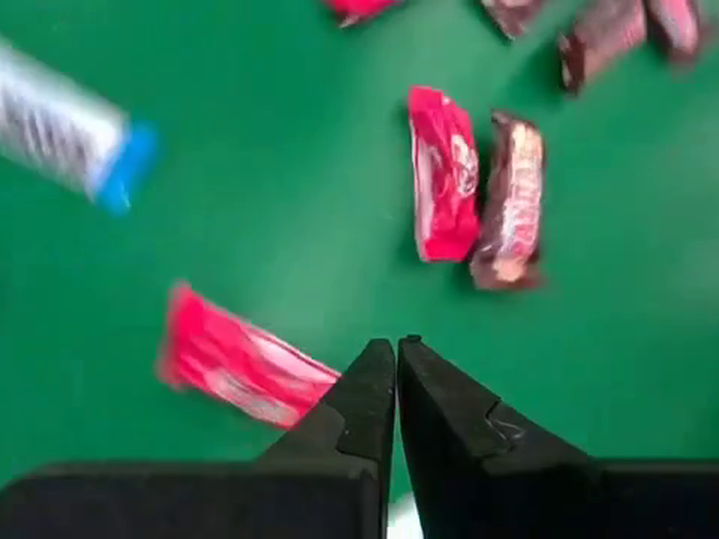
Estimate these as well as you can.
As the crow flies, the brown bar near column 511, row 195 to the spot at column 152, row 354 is 6.9 in.
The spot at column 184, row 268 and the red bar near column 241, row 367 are 1.9 in apart.
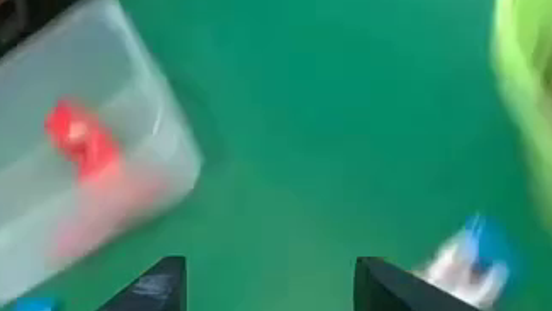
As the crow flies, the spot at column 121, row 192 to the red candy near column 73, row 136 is 2.7 in.
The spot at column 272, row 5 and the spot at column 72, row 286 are 8.8 in apart.
